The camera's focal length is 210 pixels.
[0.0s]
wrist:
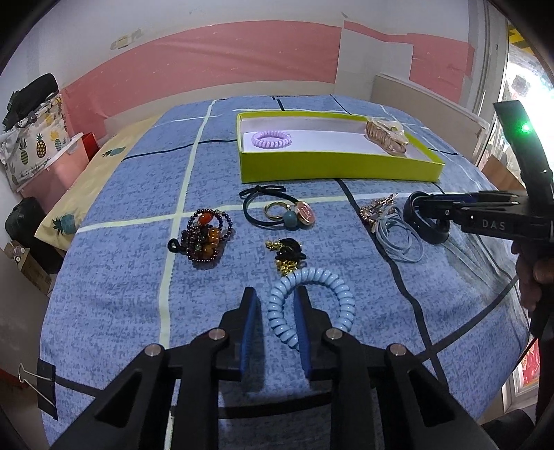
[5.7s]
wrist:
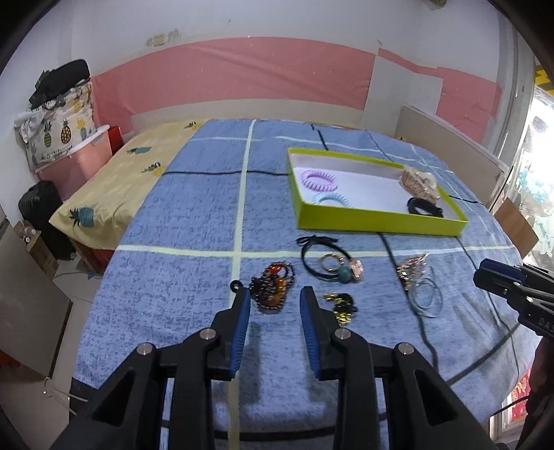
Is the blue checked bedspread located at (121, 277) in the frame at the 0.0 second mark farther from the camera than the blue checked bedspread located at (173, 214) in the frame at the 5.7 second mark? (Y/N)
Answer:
N
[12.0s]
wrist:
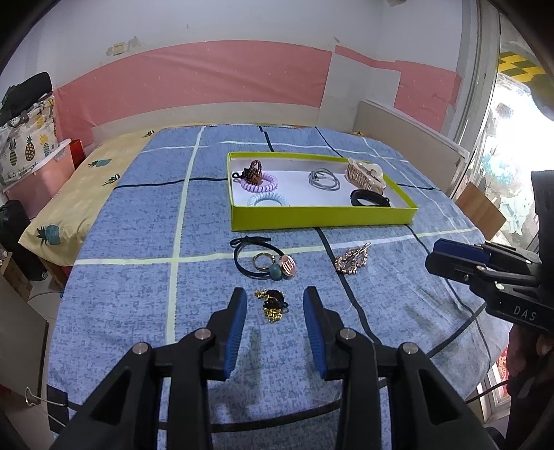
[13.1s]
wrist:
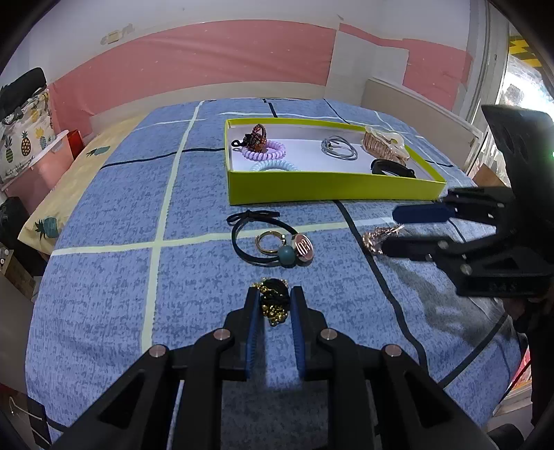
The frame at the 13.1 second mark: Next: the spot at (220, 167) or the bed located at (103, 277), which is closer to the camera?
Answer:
the bed located at (103, 277)
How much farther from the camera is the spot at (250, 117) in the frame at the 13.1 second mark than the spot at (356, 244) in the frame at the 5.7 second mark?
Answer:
13.9 centimetres
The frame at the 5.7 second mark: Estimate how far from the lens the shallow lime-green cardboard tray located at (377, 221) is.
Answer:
roughly 21.6 centimetres
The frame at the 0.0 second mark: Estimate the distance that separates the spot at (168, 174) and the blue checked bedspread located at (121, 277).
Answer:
roughly 14.2 centimetres
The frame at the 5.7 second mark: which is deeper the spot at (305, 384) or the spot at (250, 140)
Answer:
the spot at (250, 140)
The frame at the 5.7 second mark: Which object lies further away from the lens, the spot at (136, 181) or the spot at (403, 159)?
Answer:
the spot at (136, 181)
